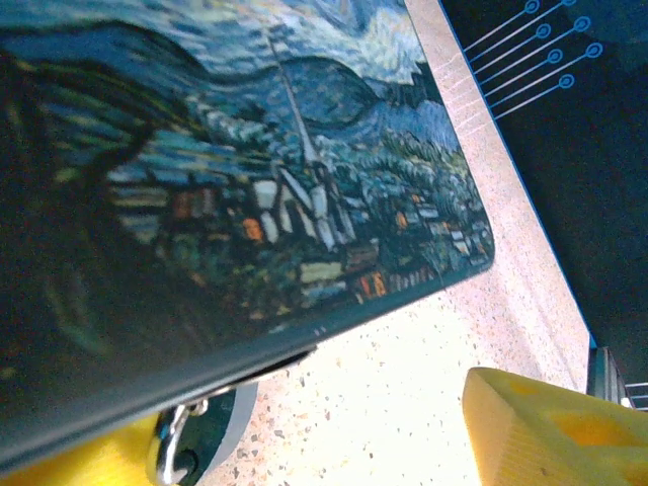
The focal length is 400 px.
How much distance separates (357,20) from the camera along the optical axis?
0.09 metres

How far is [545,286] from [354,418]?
362 mm

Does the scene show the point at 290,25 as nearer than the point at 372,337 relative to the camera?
Yes

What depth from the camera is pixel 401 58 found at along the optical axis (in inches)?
4.06

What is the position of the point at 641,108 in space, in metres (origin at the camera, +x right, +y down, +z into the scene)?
(0.393, -0.165, 0.482)

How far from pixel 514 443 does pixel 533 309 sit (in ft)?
1.13

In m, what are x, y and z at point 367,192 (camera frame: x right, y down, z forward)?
(0.007, -0.008, 0.067)

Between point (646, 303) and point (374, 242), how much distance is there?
63.3 centimetres

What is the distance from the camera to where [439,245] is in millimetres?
82

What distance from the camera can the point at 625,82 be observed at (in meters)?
0.48

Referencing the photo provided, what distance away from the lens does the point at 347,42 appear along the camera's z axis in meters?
0.08

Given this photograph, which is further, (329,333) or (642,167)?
(642,167)

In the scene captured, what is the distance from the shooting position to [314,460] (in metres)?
0.13

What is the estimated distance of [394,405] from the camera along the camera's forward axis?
0.17m

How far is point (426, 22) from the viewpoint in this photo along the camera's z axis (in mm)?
441

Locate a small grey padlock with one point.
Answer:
[192,446]

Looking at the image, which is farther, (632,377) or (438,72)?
(632,377)

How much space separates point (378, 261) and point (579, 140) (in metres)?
0.59
